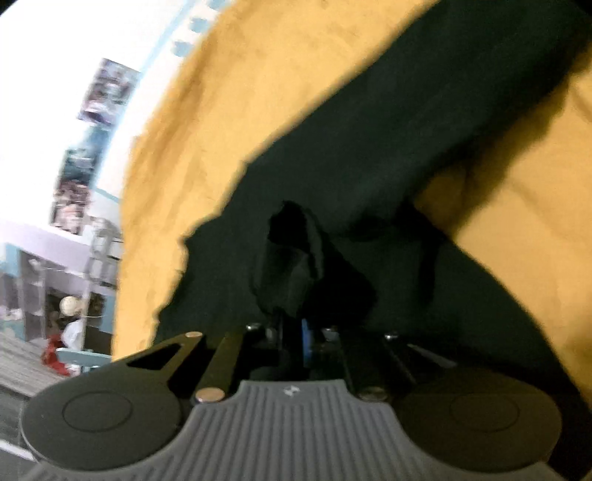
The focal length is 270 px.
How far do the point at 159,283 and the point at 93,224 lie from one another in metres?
1.543

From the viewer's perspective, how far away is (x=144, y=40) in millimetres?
1108

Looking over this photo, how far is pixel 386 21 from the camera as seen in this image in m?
0.243

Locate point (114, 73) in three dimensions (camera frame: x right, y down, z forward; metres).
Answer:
(-1.069, -1.050, 1.167)

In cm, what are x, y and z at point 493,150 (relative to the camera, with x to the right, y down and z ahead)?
(12.0, -5.8, 12.6)

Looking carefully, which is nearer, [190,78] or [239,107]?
[239,107]

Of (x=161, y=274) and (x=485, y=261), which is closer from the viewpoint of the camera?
(x=485, y=261)

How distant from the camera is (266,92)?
1.573 ft

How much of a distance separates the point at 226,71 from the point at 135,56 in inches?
31.07

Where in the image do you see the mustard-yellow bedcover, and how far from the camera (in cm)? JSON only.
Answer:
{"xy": [259, 74], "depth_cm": 57.9}

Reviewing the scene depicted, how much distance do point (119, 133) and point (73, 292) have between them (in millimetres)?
1413

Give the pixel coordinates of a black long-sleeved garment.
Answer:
(370, 155)

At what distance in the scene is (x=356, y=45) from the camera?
27.9 cm

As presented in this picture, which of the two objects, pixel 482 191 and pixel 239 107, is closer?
pixel 482 191

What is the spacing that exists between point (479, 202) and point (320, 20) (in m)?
0.522

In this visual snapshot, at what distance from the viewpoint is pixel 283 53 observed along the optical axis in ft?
1.651

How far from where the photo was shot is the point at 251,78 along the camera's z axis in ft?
2.085

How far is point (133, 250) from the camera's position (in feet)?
3.721

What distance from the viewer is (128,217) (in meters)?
1.261
